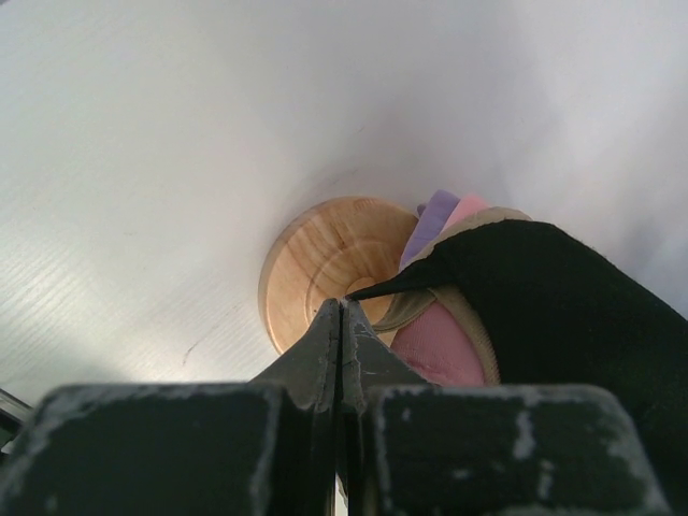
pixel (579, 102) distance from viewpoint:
40.5 centimetres
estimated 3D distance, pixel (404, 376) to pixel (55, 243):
26.0 centimetres
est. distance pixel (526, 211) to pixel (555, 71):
13.1 centimetres
